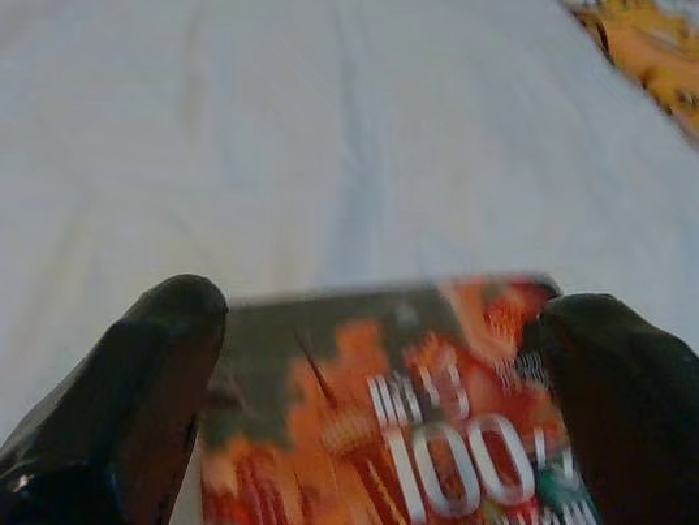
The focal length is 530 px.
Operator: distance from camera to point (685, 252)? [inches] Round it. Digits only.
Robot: 12
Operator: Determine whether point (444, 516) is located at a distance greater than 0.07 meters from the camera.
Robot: Yes.
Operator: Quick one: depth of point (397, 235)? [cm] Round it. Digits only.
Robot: 26
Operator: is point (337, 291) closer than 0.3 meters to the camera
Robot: Yes.
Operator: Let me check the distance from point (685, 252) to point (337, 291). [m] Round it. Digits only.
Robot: 0.22
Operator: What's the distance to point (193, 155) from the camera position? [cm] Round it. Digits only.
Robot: 27
